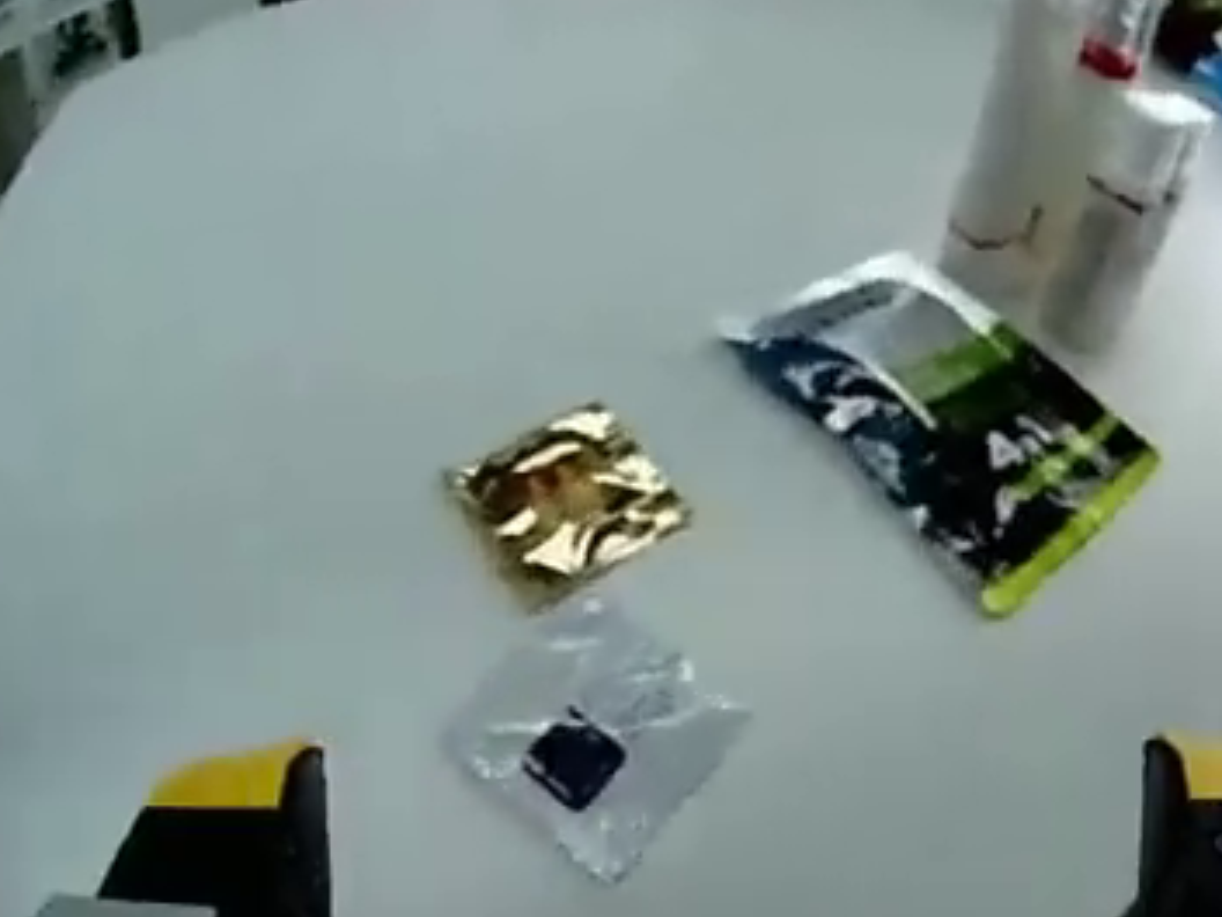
Want the small white bottle at <1123, 217> closer to the image centre? Push it from which side, right or left?
=> right
Suppose a robot labels objects in order along a horizontal pass, and the gold sachet at <567, 498> gets an earlier label than the small white bottle at <1123, 217>. Did it start at the right or left?
=> left
If you guide a person sharing the camera's view toward the tall white tube by clock directions, with 12 straight ahead, is it closer to 3 o'clock or 9 o'clock?
=> 3 o'clock
